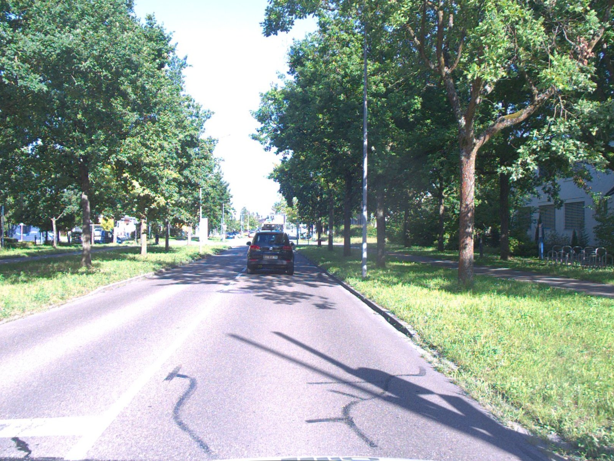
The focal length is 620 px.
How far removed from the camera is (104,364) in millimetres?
7334

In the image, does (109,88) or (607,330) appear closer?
(607,330)

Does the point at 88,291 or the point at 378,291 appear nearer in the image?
the point at 378,291

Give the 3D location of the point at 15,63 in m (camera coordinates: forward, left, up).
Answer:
(11.27, 5.35, 2.91)

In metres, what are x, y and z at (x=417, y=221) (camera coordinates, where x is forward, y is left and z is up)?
(69.96, -12.41, 0.93)

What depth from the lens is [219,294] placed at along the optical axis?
1637cm

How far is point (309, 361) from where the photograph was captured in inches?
305

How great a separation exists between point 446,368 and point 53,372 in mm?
4531

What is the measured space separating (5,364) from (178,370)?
2.23 m

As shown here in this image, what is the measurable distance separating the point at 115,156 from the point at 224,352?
18.8 m

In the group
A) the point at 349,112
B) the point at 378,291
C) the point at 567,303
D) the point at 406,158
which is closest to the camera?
the point at 567,303

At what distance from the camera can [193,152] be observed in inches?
1457

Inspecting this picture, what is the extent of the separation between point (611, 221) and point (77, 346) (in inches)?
1158

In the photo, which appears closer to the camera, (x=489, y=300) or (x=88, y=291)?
(x=489, y=300)

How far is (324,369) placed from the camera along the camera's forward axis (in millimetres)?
7342

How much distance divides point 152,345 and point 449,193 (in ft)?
157

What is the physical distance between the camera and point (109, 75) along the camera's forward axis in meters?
13.7

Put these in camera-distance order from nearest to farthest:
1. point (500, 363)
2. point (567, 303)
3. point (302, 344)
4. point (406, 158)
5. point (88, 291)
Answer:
point (500, 363)
point (302, 344)
point (567, 303)
point (88, 291)
point (406, 158)

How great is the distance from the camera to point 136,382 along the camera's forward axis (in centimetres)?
649

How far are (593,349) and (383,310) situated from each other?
501 centimetres

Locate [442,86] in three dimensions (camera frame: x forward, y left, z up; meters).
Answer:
(16.37, -3.57, 3.61)

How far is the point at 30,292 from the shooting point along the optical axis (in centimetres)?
1632

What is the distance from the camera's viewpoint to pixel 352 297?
53.7ft
